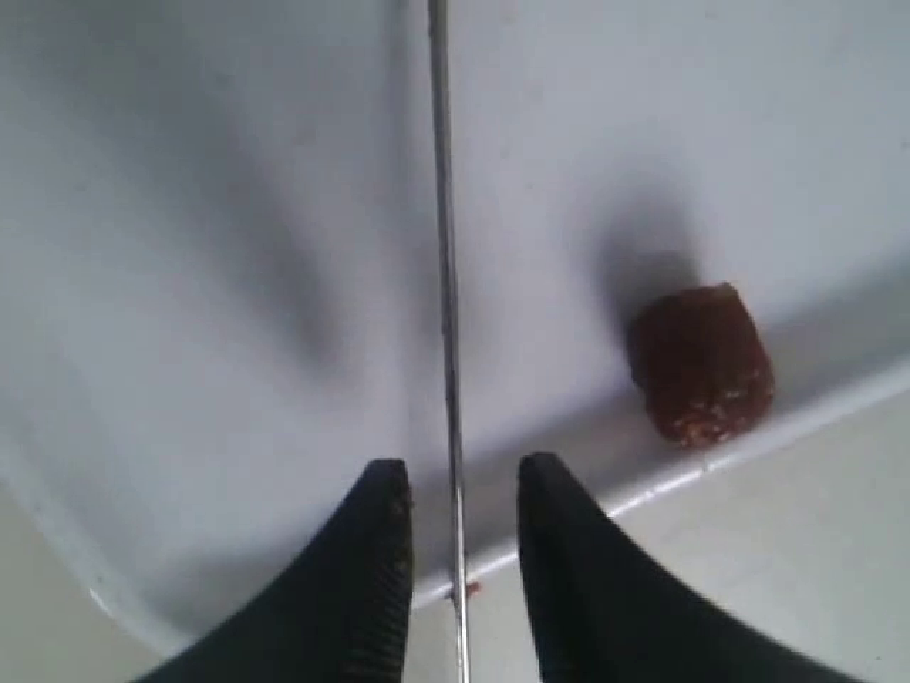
Could you work out how far sideways the hand needs to shift to line up with the tray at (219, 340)?
(A) right: 4.3 centimetres (B) left: 4.3 centimetres
B

The tray - up or down from the gripper axis in the wrist image?
(A) down (B) up
B

Along the approach axis only, how far from the fingertips to the metal skewer (centimetres)?
1.5 centimetres

Compute the x-y correction (end-effector frame, no approach) needed to point the gripper at the metal skewer. Answer in centimetres.
left: 0.0 centimetres and down: 1.7 centimetres

From the camera, how far is the tray?
(A) 55.9 centimetres (B) 12.8 centimetres (C) 26.7 centimetres (D) 6.1 centimetres
B

